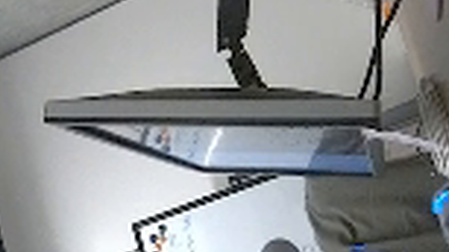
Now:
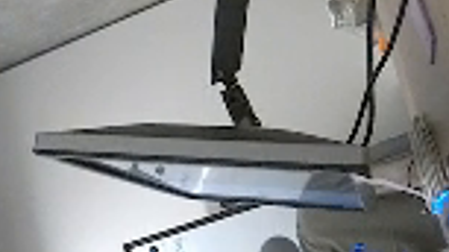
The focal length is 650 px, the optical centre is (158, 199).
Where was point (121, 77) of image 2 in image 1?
[124, 58]
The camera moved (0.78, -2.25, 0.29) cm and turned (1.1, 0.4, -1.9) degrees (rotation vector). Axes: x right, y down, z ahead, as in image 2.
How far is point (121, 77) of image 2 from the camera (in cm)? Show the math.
In image 1: (124, 58)
Lens distortion: small, but non-square pixels can throw off triangulation
Estimated depth ≈ 248.8 cm
